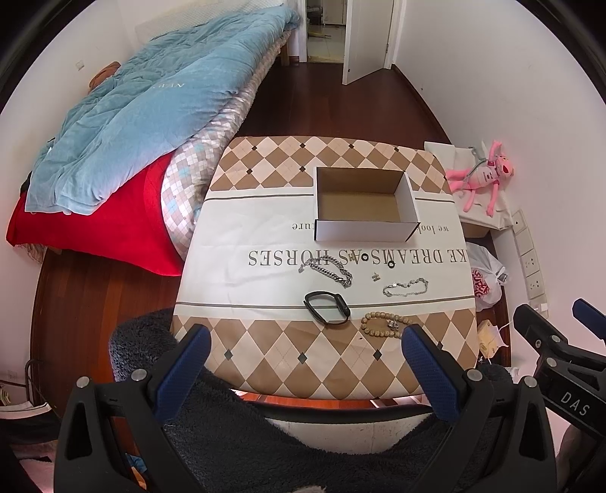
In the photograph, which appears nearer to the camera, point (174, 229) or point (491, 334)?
point (174, 229)

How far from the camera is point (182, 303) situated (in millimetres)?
378

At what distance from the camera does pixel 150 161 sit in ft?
1.421

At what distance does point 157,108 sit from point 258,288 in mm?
506

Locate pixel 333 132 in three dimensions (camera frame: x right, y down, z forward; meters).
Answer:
(0.164, -0.726, 1.212)

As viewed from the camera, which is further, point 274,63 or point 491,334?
point 274,63

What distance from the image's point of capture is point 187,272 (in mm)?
403

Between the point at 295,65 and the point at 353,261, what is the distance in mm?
2263

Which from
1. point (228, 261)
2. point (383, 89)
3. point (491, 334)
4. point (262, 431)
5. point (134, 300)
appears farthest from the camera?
point (383, 89)

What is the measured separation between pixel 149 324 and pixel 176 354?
34.7 centimetres

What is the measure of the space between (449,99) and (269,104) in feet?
3.941

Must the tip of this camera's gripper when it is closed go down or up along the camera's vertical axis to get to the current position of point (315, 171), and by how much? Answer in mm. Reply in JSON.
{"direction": "up", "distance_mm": 189}

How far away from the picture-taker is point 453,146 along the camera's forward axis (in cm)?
84.9

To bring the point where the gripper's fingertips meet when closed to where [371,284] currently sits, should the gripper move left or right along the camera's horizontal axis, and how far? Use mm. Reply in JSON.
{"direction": "right", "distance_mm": 116}

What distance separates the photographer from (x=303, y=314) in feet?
1.222

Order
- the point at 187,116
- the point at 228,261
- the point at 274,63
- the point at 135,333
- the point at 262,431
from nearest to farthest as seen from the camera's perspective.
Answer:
the point at 262,431 < the point at 135,333 < the point at 228,261 < the point at 187,116 < the point at 274,63

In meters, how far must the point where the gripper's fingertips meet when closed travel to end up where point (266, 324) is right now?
0.255

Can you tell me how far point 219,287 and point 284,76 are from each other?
2.019 meters

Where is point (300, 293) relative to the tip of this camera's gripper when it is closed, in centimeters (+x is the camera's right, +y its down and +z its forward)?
(-0.6, 2.5, 25.6)

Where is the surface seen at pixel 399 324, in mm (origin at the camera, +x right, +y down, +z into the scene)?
(161, 114, 361)

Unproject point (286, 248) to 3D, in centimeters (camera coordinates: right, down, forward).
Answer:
(-3.3, -1.7, 42.0)

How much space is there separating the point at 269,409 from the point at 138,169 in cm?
58.3

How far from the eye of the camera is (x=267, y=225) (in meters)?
0.440

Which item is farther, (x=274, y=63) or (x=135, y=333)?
(x=274, y=63)

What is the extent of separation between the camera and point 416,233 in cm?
42.9

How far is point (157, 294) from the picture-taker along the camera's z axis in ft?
2.746

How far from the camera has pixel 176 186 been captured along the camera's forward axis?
46.1cm
